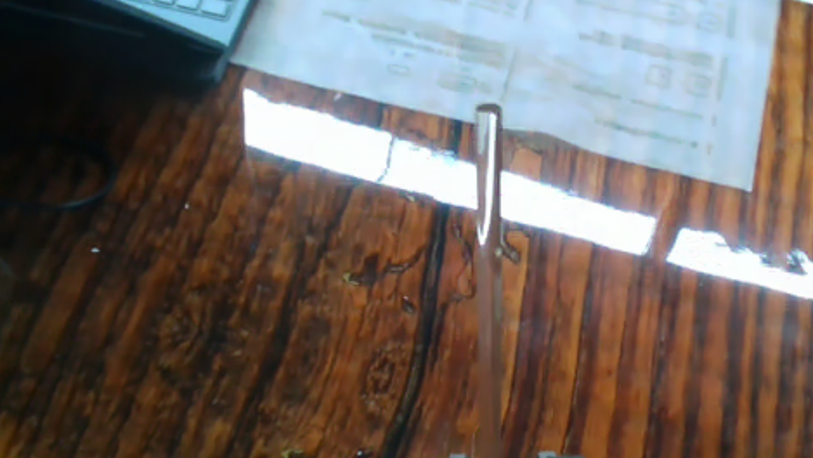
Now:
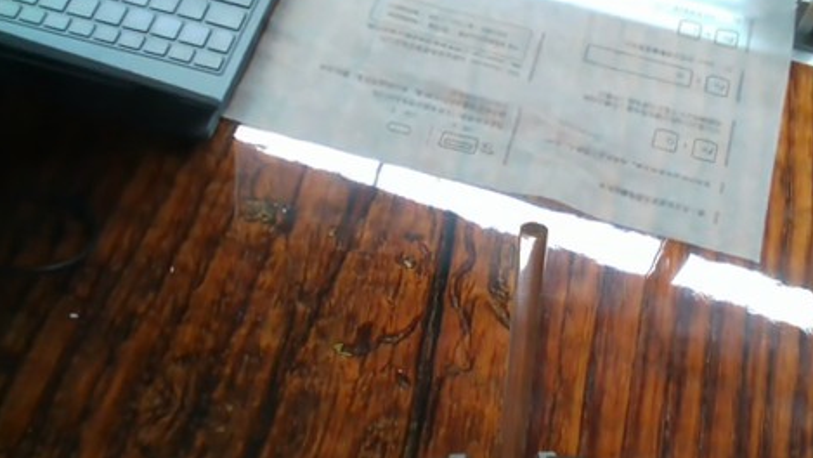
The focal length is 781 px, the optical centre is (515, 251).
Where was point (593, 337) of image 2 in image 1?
[590, 264]
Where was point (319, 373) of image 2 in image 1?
[329, 301]
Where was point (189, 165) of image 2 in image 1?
[200, 108]
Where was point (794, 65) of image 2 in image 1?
[785, 0]
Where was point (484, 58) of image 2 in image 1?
[480, 0]
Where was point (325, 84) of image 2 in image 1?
[327, 29]
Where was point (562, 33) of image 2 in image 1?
out of view
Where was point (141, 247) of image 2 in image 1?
[156, 186]
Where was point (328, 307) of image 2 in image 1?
[336, 240]
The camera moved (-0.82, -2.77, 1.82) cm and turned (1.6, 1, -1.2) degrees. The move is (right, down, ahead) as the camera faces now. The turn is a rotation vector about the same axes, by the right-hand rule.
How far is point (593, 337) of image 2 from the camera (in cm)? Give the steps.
Match in image 1: (590, 264)
Lens distortion: small
Corrected for the turn = (590, 264) rotated by (-1.6, -1, 1.2) degrees = (576, 287)
Disparity in y = 287 - 337 = -50 px
Pixels from centre = 287 - 251 = 36 px
Depth = (focal length × move down - pixels from centre × move ahead) / disparity = (781 × (-2.77) - 36 × 1.82) / (-50) = (-2163.37 - 65.52) / (-50) = -2228.89 / (-50) = 44.6 cm
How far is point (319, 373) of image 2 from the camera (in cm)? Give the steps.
Match in image 1: (329, 301)
Lens distortion: small
Corrected for the turn = (329, 301) rotated by (-1.6, -1, 1.2) degrees = (313, 319)
Disparity in y = 319 - 373 = -54 px
Pixels from centre = 319 - 251 = 68 px
Depth = (focal length × move down - pixels from centre × move ahead) / disparity = (781 × (-2.77) - 68 × 1.82) / (-54) = (-2163.37 - 123.76) / (-54) = -2287.13 / (-54) = 42.4 cm
